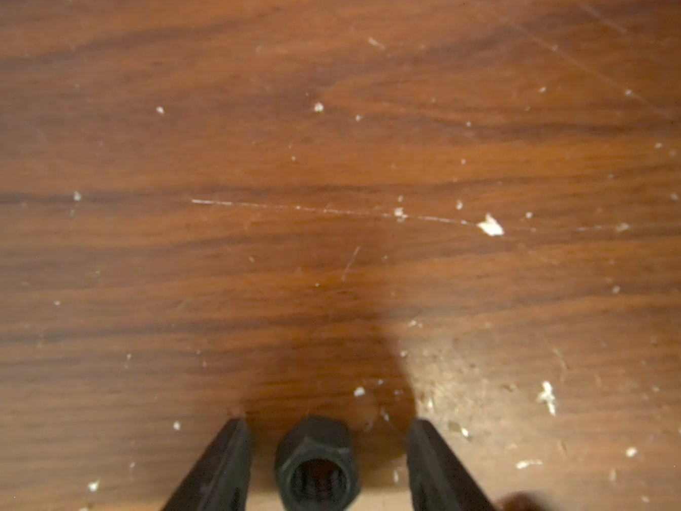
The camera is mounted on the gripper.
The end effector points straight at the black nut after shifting 0.3 centimetres to the left and 0.7 centimetres down.
